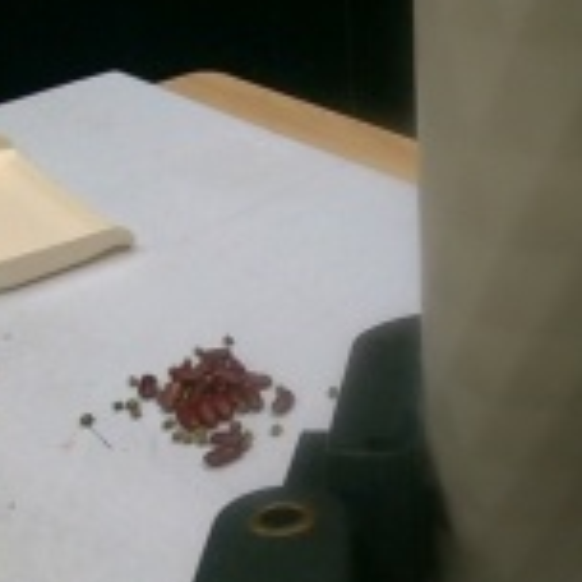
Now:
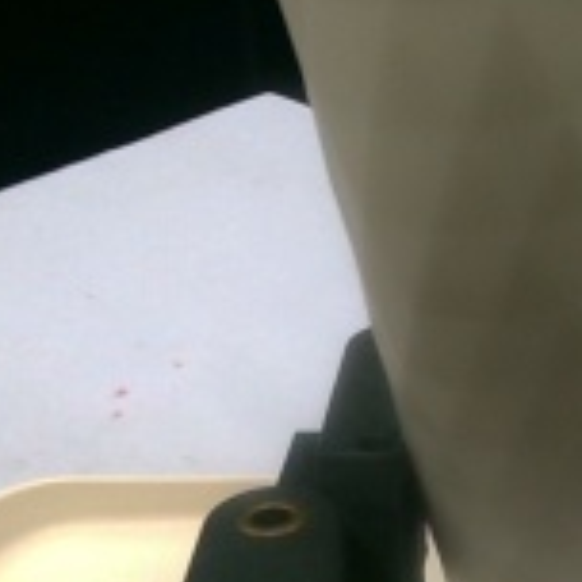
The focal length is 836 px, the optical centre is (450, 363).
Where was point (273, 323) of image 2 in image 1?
[89, 204]
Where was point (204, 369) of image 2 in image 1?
[39, 227]
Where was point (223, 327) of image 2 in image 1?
[55, 206]
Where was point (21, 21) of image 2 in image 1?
out of view
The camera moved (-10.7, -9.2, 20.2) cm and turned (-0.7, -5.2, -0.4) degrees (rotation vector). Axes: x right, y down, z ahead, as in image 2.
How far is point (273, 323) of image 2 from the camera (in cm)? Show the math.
Same point in image 1: (89, 204)
Lens distortion: small
Without the rotation = (89, 204) rotated by (0.7, 5.2, 0.4) degrees = (176, 197)
Parallax in y = 197 − 323 = -126 px
Pixels from centre = 197 − 363 = -166 px
Depth = (focal length × move down − pixels from centre × move ahead) ÷ parallax = (836 × (-9.2) − (-166) × 20.2) ÷ (-126) = (-7691.2 − (-3353.2)) ÷ (-126) = -4338 ÷ (-126) = 34.4 cm
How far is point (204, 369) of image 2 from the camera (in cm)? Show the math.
Same point in image 1: (39, 227)
Lens distortion: small
Without the rotation = (39, 227) rotated by (0.7, 5.2, 0.4) degrees = (130, 219)
Parallax in y = 219 − 369 = -150 px
Pixels from centre = 219 − 363 = -144 px
Depth = (focal length × move down − pixels from centre × move ahead) ÷ parallax = (836 × (-9.2) − (-144) × 20.2) ÷ (-150) = (-7691.2 − (-2908.8)) ÷ (-150) = -4782.4 ÷ (-150) = 31.9 cm
